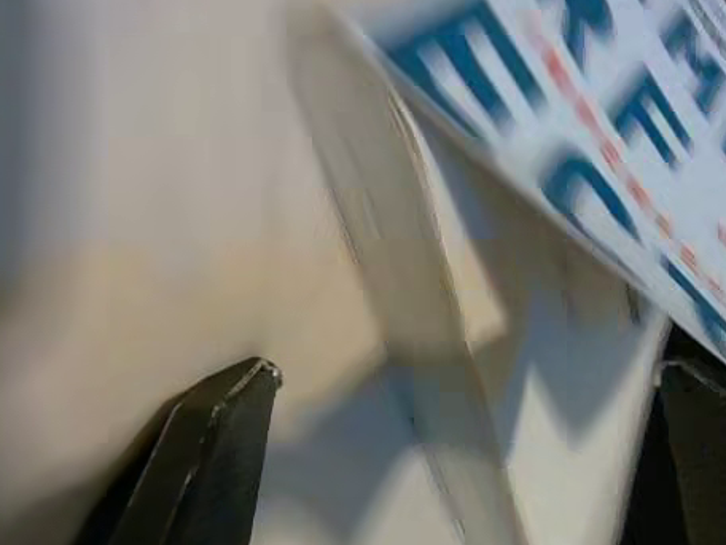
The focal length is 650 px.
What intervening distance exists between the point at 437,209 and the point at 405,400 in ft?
0.14

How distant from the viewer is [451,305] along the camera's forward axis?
112 millimetres

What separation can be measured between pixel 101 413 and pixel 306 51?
63 millimetres

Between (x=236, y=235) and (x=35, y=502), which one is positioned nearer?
(x=35, y=502)

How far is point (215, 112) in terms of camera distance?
0.331 ft

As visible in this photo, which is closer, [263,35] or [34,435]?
[34,435]

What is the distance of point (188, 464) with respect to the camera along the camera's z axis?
0.07 metres

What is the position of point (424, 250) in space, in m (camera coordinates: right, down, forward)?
(0.010, -0.003, 0.109)

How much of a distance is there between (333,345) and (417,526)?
0.05 m

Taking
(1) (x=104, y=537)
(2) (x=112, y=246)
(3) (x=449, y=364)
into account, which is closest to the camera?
(1) (x=104, y=537)

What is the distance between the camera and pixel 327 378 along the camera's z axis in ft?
0.39

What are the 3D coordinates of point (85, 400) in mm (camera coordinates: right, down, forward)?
(-35, 17, 86)

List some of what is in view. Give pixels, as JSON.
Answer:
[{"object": "book", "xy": [542, 333]}]

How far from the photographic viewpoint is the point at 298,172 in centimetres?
11.3

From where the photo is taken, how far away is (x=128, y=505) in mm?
71

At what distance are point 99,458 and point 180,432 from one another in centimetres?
1.3

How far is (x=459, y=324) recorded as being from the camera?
0.11m

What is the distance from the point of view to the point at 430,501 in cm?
13.7
